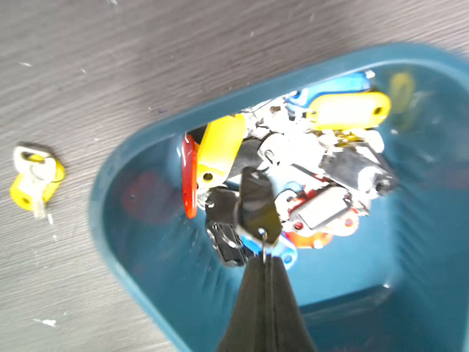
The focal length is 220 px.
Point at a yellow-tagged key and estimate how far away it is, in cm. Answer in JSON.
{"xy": [339, 112], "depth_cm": 12.6}
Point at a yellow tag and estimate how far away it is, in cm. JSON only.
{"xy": [21, 188], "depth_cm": 15.1}
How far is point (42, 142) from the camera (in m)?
0.140
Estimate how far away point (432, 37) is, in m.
0.126
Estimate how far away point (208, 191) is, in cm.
14.6
